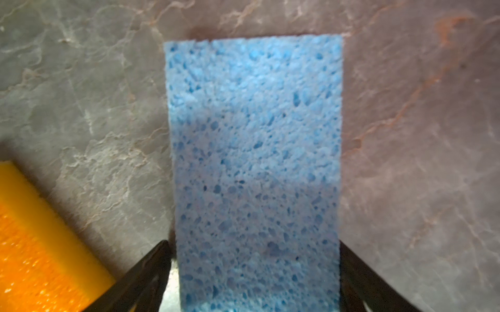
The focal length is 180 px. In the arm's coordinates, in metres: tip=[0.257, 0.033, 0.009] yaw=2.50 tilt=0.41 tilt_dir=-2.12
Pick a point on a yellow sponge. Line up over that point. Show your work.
Yellow sponge: pixel (52, 275)
Where the gripper would land: (248, 249)
Offset right in the image ≈ -0.091 m
Offset up in the image ≈ -0.005 m
Image right, in the arm's axes = (cos(yaw), sin(yaw)) = (cos(2.50), sin(2.50)) = (-0.801, 0.598)
Image up, in the arm's axes = (-sin(yaw), cos(yaw)) = (-0.598, -0.801)
Move = offset right * image right + offset up * image up = -0.091 * (-0.801, 0.598) + (-0.005) * (-0.598, -0.801) = (0.076, -0.050) m
Goal = tip + move = (0.257, 0.033) + (0.076, -0.050) = (0.333, -0.017) m
Distance to move = sqrt(0.076^2 + (-0.050)^2) = 0.091 m
Already lined up (within 0.02 m)? 0.091 >= 0.02, so no
